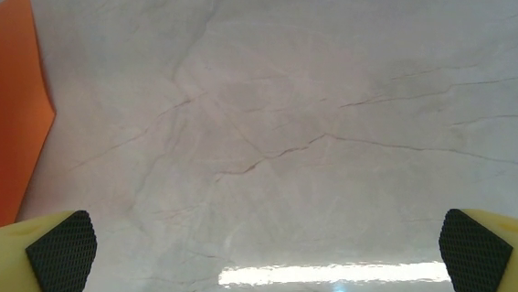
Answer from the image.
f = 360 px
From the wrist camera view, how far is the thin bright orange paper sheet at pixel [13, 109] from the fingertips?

~25.6cm

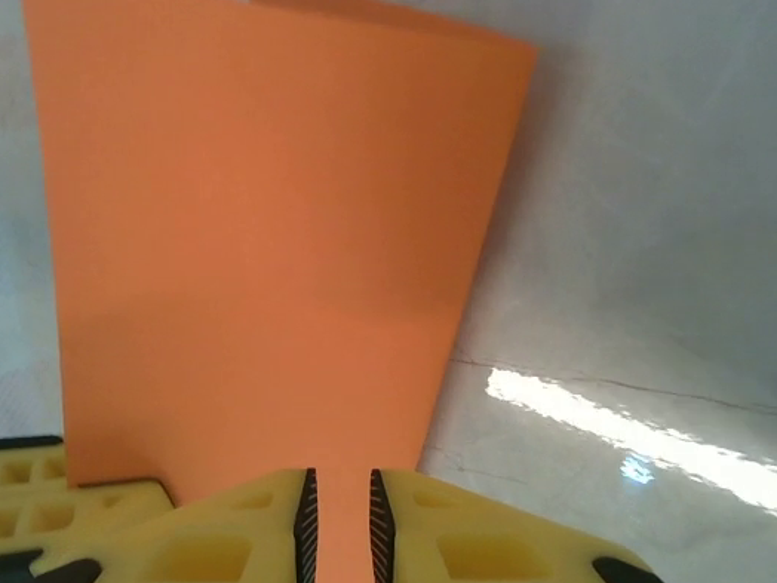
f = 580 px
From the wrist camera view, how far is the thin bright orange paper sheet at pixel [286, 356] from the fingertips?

~5.4cm

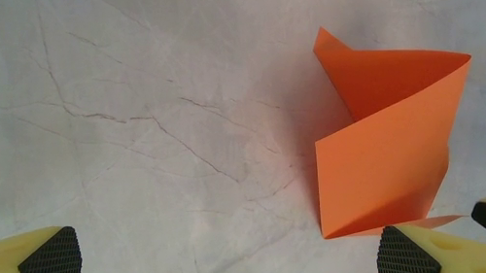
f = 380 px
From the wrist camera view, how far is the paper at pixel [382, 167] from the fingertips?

~15.6cm

